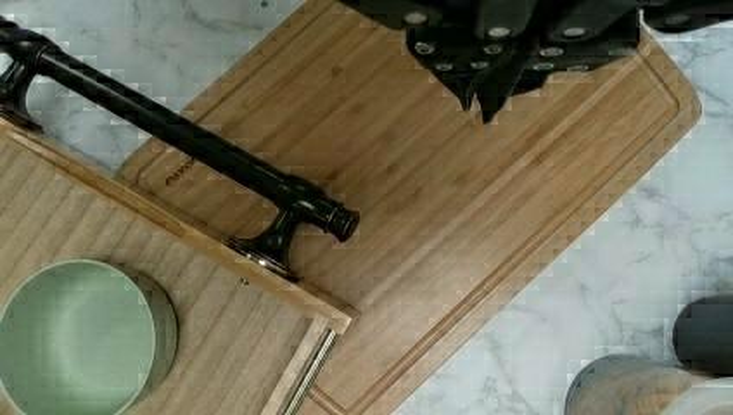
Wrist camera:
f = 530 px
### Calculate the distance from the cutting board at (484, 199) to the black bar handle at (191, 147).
About 22.8 cm.

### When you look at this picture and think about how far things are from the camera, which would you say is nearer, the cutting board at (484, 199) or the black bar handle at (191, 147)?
the black bar handle

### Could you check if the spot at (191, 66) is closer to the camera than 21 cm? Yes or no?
No

